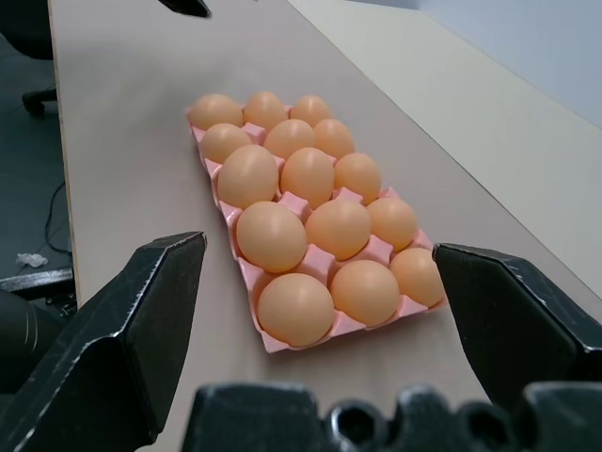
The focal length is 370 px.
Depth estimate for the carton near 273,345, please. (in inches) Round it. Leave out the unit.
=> 7
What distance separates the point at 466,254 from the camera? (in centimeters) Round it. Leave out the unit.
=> 9
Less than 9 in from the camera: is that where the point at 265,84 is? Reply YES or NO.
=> NO
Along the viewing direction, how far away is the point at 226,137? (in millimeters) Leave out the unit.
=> 277
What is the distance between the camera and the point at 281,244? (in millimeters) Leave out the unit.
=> 216
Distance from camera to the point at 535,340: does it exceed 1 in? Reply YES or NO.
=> YES
